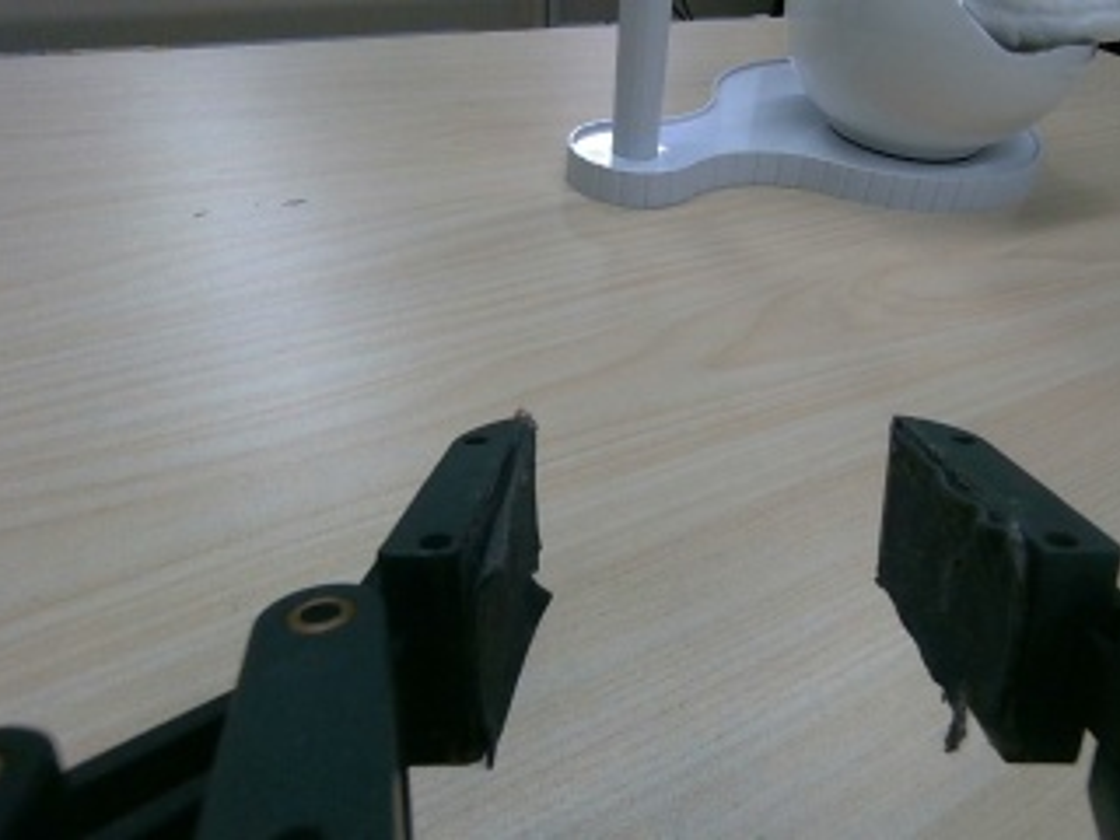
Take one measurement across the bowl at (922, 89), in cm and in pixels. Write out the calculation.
Physical size ≈ 11.1 cm
Edges: (803, 80), (1076, 80)
Apparent size = 1076 - 803 = 273 px
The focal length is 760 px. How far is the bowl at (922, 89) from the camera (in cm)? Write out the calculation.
Depth = focal length × physical size / apparent size = 760 × 11.1 / 273 = 30.9 cm
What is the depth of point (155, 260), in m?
0.25
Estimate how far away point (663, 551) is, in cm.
17.9
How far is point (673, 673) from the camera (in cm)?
15.5
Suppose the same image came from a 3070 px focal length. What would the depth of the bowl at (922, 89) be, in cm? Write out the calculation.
Depth = focal length × physical size / apparent size = 3070 × 11.1 / 273 = 124.8 cm
